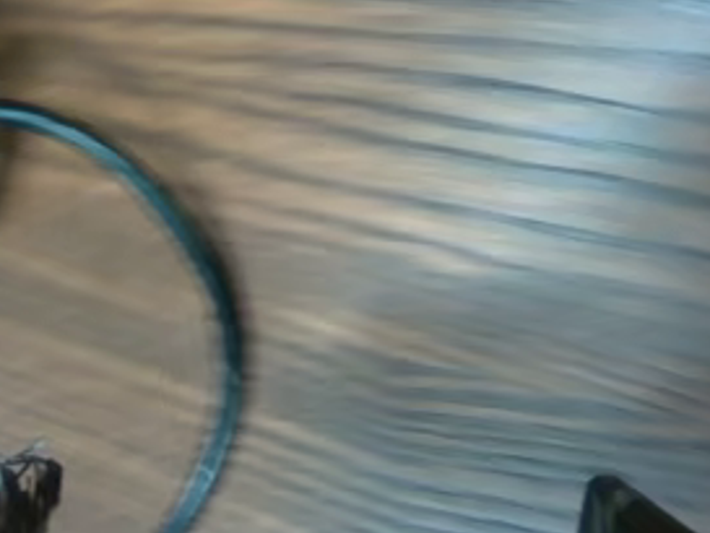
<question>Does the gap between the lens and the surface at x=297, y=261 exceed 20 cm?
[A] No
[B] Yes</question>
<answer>A</answer>
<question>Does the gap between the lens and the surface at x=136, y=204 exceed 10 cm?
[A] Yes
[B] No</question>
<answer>A</answer>
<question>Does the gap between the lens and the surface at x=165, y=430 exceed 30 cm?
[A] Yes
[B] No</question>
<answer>B</answer>
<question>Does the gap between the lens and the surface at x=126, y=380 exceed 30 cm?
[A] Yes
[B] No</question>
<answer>B</answer>
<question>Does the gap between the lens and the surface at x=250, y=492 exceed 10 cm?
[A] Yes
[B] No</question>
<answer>A</answer>
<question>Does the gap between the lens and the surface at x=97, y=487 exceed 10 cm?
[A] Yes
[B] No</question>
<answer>A</answer>
